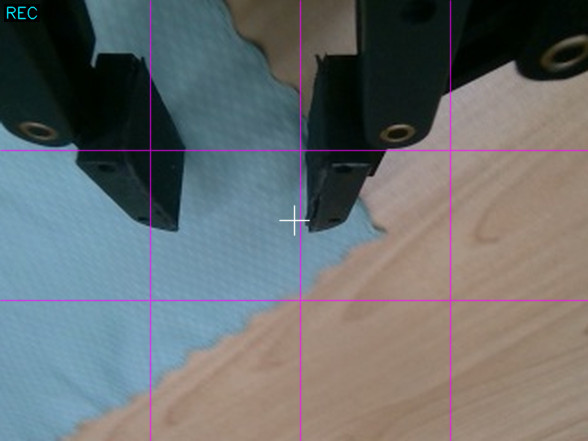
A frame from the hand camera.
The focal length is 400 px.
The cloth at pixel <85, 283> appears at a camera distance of 12.6 centimetres.
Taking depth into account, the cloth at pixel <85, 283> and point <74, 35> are 8.7 centimetres apart.
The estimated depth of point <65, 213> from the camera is 11.5 centimetres.
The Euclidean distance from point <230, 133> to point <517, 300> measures 11.5 centimetres.
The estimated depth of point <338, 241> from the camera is 12.7 centimetres.
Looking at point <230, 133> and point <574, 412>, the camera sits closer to point <230, 133>.
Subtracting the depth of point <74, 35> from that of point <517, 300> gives 8.0 centimetres.
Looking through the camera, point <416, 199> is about 12.2 centimetres away.
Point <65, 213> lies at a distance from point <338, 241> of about 8.3 centimetres.
